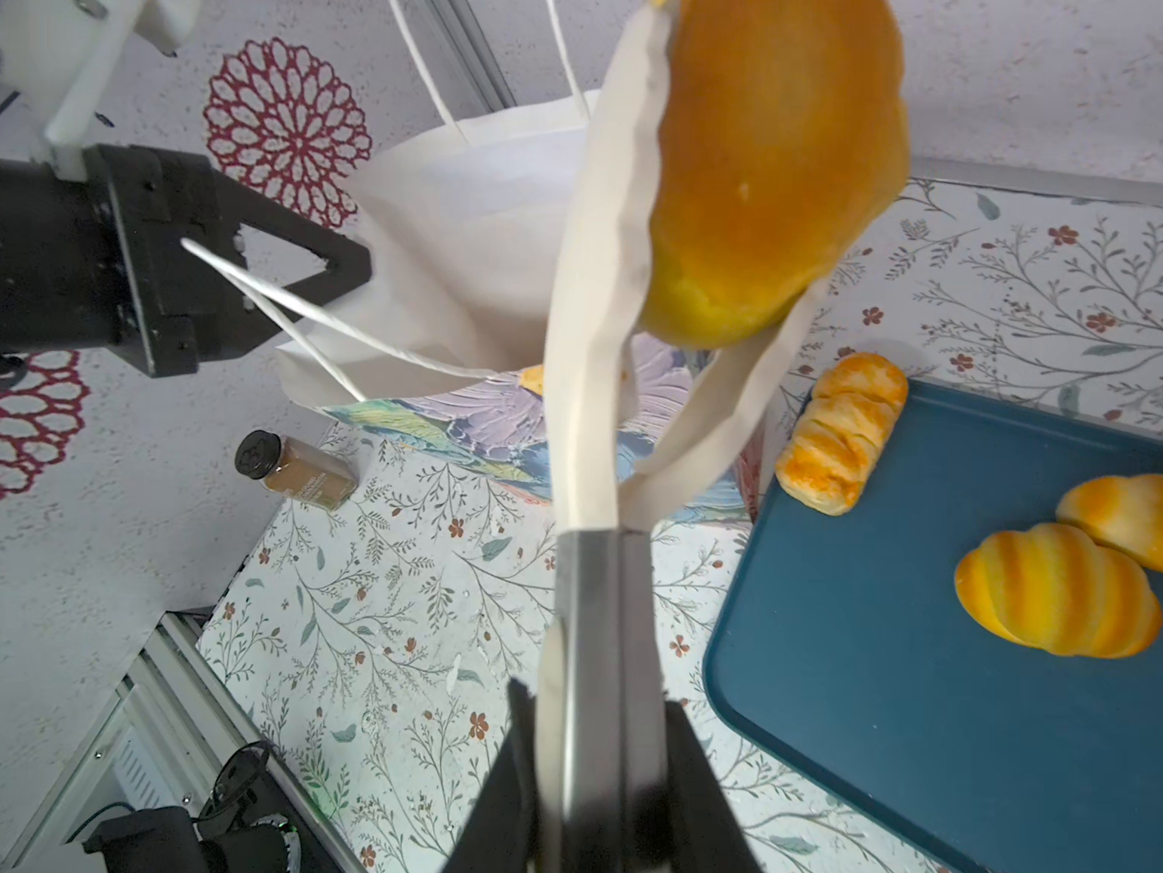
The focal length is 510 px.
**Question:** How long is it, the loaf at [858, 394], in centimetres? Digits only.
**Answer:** 11.2

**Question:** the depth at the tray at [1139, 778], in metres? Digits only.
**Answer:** 0.273

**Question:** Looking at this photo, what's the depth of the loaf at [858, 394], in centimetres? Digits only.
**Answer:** 35.9

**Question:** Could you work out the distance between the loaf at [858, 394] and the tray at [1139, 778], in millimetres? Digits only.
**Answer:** 245

